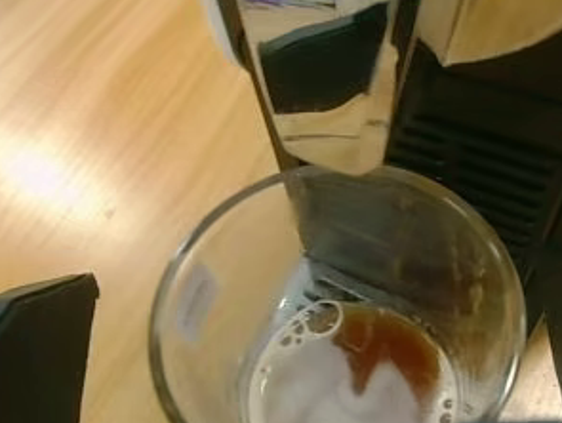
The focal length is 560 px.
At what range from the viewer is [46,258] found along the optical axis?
10.50 inches

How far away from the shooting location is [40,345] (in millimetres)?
96

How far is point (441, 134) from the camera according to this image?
12.0 centimetres

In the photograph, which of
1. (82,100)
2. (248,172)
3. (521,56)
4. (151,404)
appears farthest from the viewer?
(82,100)

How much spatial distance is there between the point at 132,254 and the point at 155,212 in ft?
0.077

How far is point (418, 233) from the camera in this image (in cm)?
12.4

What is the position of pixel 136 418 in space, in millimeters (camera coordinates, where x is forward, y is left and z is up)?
(213, 57, -80)

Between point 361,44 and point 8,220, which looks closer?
point 361,44

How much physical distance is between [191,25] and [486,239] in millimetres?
273

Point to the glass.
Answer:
[338, 324]

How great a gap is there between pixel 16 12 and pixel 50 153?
12.4cm

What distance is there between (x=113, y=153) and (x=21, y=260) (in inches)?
2.71

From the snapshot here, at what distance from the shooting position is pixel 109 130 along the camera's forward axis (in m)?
0.307

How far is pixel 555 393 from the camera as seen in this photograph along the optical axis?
19.1 cm

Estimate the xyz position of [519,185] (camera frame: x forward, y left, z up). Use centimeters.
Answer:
(12.1, -5.1, 0.5)

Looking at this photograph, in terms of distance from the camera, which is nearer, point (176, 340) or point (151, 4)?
point (176, 340)

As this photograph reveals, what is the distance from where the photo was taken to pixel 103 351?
0.764 ft

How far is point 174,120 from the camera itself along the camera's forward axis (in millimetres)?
304
